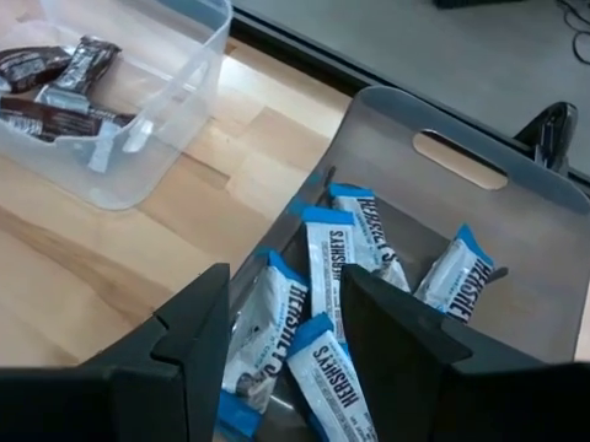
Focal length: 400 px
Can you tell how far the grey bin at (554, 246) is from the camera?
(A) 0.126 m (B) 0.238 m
B
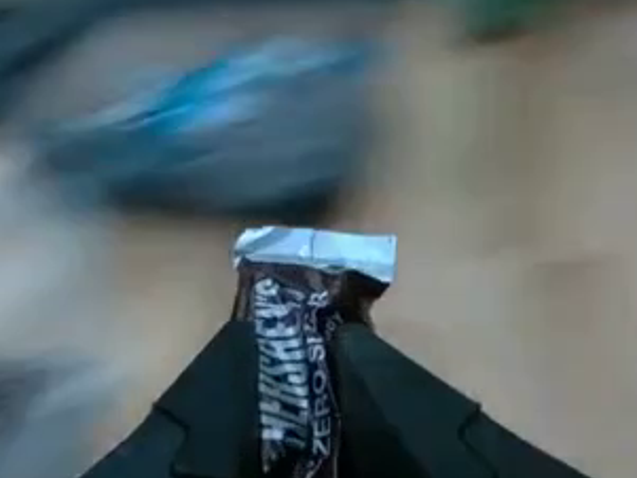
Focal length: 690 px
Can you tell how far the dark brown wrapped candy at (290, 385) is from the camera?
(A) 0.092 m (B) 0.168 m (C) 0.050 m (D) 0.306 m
A
